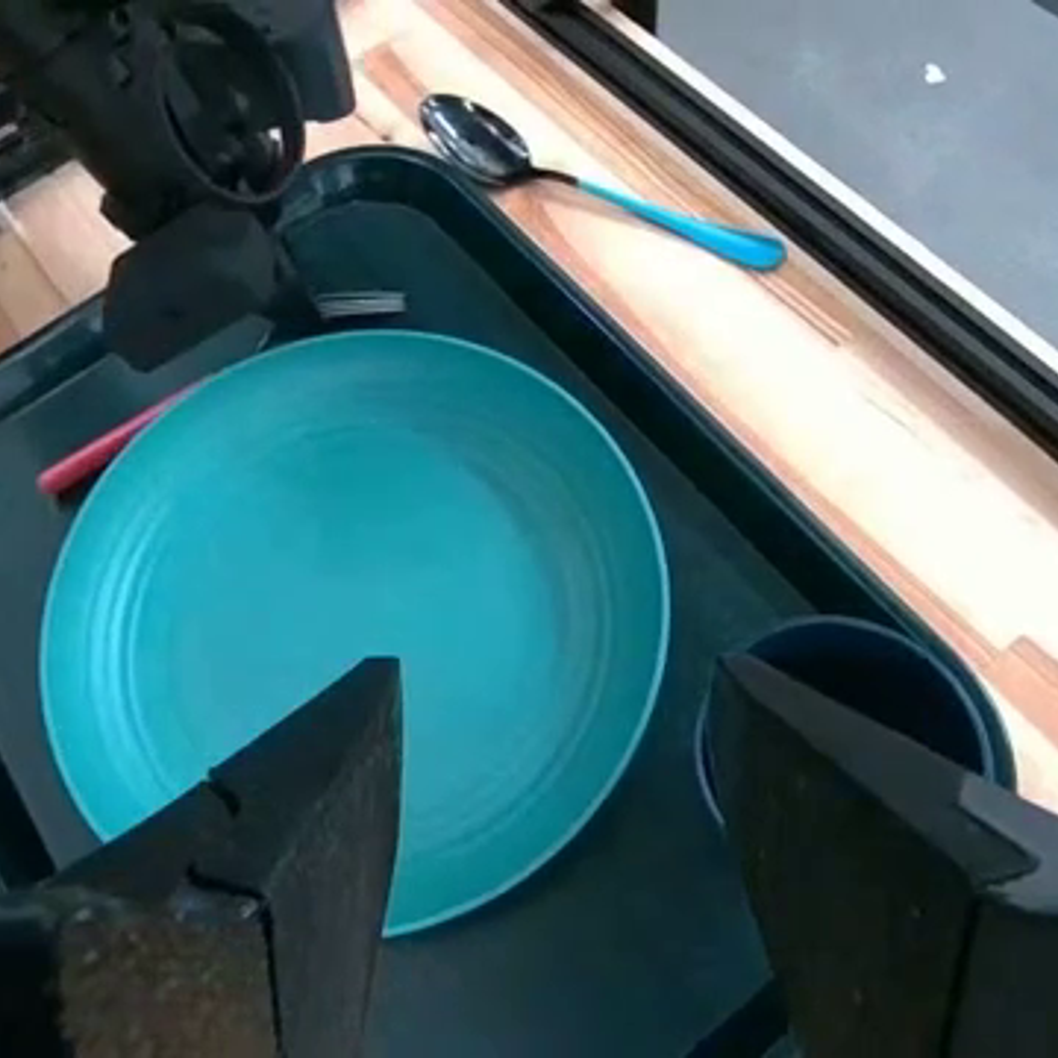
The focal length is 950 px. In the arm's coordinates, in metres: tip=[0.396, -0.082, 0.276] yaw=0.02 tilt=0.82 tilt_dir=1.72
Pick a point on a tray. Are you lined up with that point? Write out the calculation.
Tray: at (606, 965)
Where the gripper would land if it went straight down: (605, 904)
Offset right in the image ≈ 0.000 m
Offset up in the image ≈ -0.021 m
Image right, in the arm's axes = (cos(yaw), sin(yaw)) = (cos(0.02), sin(0.02)) = (1.000, 0.020)
Image up, in the arm's axes = (-sin(yaw), cos(yaw)) = (-0.020, 1.000)
Move = offset right × image right + offset up × image up = 0.000 × (1.000, 0.020) + (-0.021) × (-0.020, 1.000) = (0.000, -0.021) m
New position = tip + move = (0.396, -0.082) + (0.000, -0.021) = (0.396, -0.103) m
Distance to move = √(0.000² + (-0.021)²) = 0.021 m
Lined up (within 0.02 m)? 0.021 ≥ 0.02, so no
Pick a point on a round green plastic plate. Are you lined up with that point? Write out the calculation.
Round green plastic plate: at (377, 504)
Where the gripper would land if it went straight down: (605, 904)
Offset right in the image ≈ -0.092 m
Offset up in the image ≈ 0.168 m
Image right, in the arm's axes = (cos(yaw), sin(yaw)) = (cos(0.02), sin(0.02)) = (1.000, 0.020)
Image up, in the arm's axes = (-sin(yaw), cos(yaw)) = (-0.020, 1.000)
Move = offset right × image right + offset up × image up = -0.092 × (1.000, 0.020) + 0.168 × (-0.020, 1.000) = (-0.095, 0.166) m
New position = tip + move = (0.396, -0.082) + (-0.095, 0.166) = (0.301, 0.084) m
Distance to move = √((-0.095)² + 0.166²) = 0.191 m
Lined up (within 0.02 m)? 0.191 ≥ 0.02, so no
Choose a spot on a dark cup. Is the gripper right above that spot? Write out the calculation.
Dark cup: at (853, 659)
Where the gripper would land if it went straight down: (605, 904)
Offset right in the image ≈ 0.086 m
Offset up in the image ≈ 0.068 m
Image right, in the arm's axes = (cos(yaw), sin(yaw)) = (cos(0.02), sin(0.02)) = (1.000, 0.020)
Image up, in the arm's axes = (-sin(yaw), cos(yaw)) = (-0.020, 1.000)
Move = offset right × image right + offset up × image up = 0.086 × (1.000, 0.020) + 0.068 × (-0.020, 1.000) = (0.085, 0.070) m
New position = tip + move = (0.396, -0.082) + (0.085, 0.070) = (0.481, -0.012) m
Distance to move = √(0.085² + 0.070²) = 0.110 m
Lined up (within 0.02 m)? 0.110 ≥ 0.02, so no
